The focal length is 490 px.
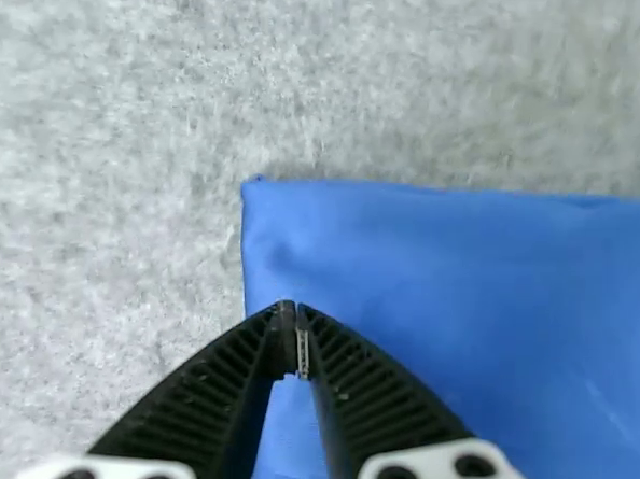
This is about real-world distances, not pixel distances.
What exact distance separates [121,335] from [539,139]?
0.177 meters

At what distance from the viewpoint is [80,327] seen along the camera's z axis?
190 mm

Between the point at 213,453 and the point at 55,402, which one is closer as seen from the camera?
the point at 213,453

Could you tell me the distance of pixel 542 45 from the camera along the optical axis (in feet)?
0.580

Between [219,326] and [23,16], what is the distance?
0.129 meters

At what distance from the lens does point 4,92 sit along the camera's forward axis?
0.553 feet

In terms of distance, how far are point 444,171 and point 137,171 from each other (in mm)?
113

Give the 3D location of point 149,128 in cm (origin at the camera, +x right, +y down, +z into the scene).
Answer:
(-6.1, -4.0, 17.4)

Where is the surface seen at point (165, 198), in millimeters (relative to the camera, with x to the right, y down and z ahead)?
(-57, -15, 180)

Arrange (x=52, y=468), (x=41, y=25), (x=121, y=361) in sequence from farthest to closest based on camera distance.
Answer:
1. (x=121, y=361)
2. (x=41, y=25)
3. (x=52, y=468)

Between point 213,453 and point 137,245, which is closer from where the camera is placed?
point 213,453

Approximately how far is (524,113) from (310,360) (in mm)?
128

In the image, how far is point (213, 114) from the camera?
0.573ft

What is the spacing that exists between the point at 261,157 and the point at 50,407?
0.132 meters

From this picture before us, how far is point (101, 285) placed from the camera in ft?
0.612

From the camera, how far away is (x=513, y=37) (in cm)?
17.5

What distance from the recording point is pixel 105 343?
193 millimetres

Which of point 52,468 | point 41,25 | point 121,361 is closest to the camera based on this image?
point 52,468

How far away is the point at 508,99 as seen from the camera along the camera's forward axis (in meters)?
0.180

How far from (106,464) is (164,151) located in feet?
0.407

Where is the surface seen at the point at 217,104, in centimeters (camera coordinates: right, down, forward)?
(-3.7, -4.8, 17.4)

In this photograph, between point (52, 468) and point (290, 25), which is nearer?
point (52, 468)

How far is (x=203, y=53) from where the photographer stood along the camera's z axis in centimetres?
17.0
